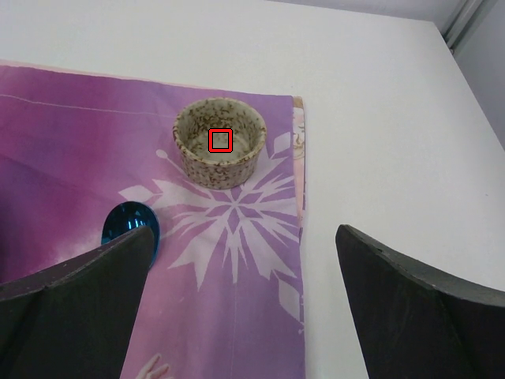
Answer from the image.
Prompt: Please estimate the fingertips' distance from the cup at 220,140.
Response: approx. 14.6 cm

